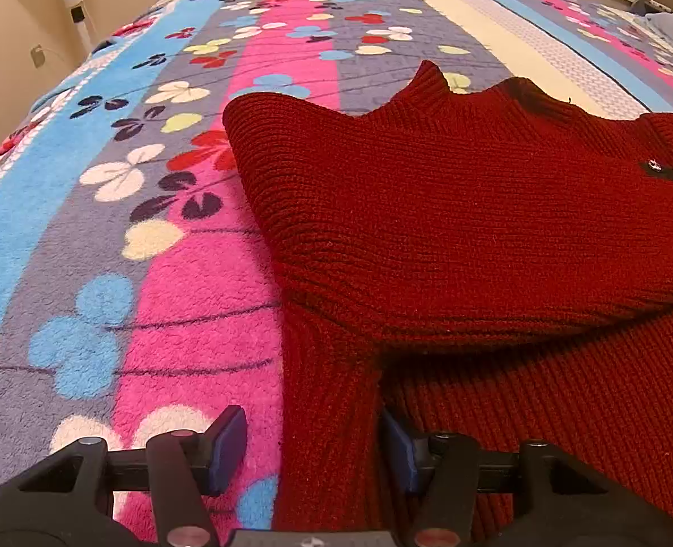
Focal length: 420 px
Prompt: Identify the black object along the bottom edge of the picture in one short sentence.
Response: It is a two-fingered robotic or hand-held gripper.

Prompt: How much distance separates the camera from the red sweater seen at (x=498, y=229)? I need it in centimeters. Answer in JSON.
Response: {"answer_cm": 19.3}

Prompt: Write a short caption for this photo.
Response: Gripper reaching for a red ribbed garment

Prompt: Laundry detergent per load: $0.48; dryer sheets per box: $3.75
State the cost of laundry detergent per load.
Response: $0.48 per load

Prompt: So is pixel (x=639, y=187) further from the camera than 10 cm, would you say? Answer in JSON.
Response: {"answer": true}

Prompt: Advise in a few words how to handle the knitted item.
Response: Grip the fabric gently without snagging it.

